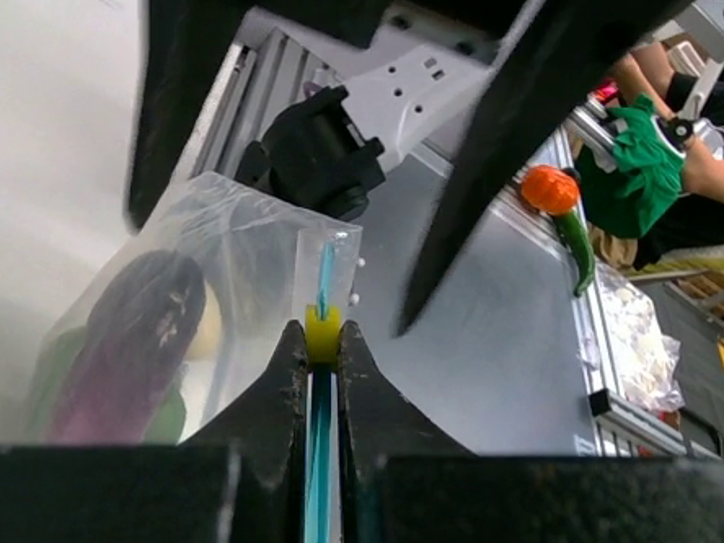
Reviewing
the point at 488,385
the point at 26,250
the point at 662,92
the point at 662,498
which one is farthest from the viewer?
the point at 662,92

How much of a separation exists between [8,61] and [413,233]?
1.387ft

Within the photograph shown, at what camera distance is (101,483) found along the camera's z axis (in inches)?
1.29

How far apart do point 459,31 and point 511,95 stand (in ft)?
0.139

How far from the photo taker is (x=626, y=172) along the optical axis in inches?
53.15

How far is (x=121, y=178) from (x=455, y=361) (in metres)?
0.362

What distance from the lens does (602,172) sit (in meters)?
1.370

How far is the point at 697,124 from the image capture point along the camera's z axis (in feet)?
4.523

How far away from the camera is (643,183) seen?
136.3cm

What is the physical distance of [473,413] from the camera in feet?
2.039

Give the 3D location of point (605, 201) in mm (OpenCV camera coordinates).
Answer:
(538, -156, 1430)

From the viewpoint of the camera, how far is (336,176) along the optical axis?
44.0 centimetres

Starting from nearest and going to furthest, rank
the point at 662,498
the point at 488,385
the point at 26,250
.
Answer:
the point at 662,498
the point at 26,250
the point at 488,385

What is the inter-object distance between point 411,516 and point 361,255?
0.598 m

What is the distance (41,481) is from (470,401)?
0.617m

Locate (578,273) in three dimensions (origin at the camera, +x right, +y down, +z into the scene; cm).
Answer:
(31.1, 0.2, 93.4)

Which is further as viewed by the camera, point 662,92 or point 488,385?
point 662,92

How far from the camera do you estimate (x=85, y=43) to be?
534 mm

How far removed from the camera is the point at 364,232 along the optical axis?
0.654 metres

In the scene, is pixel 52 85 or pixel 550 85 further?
pixel 52 85

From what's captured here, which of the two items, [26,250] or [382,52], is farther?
[382,52]

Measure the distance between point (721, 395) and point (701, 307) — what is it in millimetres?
714

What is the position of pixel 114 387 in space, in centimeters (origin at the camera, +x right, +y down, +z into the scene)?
(-11.0, 5.2, 27.9)
